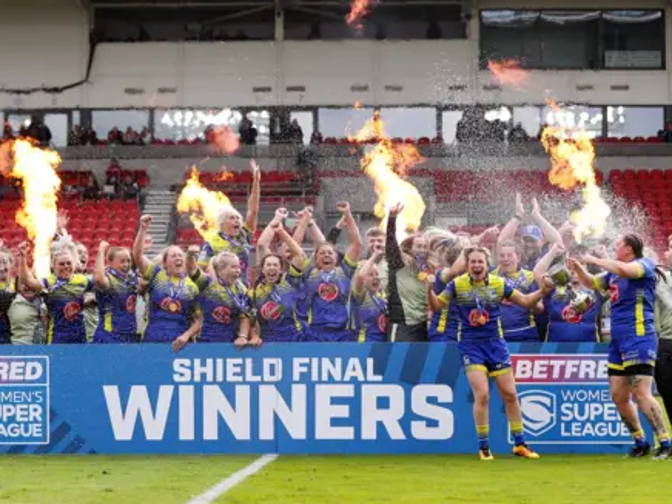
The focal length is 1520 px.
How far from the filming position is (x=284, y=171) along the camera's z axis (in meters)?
37.6

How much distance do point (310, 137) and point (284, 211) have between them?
78.0 feet

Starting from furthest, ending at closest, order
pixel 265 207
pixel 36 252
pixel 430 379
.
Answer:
pixel 265 207, pixel 36 252, pixel 430 379

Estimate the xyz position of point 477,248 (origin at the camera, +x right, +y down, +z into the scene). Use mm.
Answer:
(1296, -28, 14065)

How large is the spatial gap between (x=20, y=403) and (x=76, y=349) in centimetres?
77

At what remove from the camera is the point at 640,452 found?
14.1m

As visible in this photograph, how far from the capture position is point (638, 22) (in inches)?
1553

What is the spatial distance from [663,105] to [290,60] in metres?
9.66

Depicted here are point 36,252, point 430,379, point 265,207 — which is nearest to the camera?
point 430,379

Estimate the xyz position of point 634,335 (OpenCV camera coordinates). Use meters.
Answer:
(2.65, 0.74, 13.63)

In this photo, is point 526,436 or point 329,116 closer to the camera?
point 526,436

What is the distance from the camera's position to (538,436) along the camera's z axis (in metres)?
14.7

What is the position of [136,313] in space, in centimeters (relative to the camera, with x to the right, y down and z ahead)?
(-205, 63, 1556)

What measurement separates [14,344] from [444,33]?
26038 millimetres

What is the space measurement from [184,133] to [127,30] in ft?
10.8

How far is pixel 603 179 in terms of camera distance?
3778 cm

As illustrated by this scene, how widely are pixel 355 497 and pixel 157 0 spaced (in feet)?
100

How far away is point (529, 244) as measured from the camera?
15.9 m

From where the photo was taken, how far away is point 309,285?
15186mm

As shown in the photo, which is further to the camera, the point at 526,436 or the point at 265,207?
the point at 265,207

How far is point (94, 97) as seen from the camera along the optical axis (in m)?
39.7

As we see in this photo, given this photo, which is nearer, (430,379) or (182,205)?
(430,379)

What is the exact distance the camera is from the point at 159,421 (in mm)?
14642
